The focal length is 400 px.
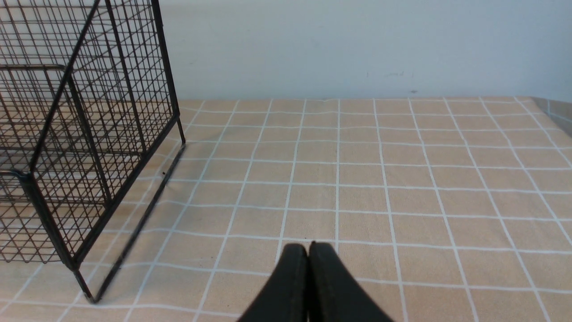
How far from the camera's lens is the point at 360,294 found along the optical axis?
8.6cm

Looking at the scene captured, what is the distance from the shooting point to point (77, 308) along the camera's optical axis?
13.64 inches

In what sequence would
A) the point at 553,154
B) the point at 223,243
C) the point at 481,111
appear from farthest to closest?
the point at 481,111 → the point at 553,154 → the point at 223,243

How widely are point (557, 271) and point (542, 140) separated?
23.4cm

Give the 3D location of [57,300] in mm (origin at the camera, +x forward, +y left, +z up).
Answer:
(354, 206, -115)

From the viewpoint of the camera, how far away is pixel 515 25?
0.593 m

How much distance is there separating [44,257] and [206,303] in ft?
0.587

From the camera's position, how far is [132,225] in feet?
1.411

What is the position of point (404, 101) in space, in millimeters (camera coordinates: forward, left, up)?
(641, -174, 105)

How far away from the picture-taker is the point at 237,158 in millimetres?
528

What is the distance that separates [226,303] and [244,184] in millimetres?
168

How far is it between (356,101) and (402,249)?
321mm

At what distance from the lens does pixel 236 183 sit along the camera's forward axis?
48.4 cm

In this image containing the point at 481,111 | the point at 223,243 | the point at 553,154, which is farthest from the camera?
the point at 481,111

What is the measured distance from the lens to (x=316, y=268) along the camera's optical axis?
97mm

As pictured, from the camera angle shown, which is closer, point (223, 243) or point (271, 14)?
point (223, 243)

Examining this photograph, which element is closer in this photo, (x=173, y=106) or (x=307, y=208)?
(x=307, y=208)

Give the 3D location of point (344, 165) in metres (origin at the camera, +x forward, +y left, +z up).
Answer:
(0.504, -0.063, 0.003)

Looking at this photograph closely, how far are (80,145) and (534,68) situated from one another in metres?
0.681

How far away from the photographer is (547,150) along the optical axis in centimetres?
50.9

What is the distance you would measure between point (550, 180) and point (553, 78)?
0.259 meters

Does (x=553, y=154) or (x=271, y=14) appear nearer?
(x=553, y=154)

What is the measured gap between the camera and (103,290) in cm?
35.9
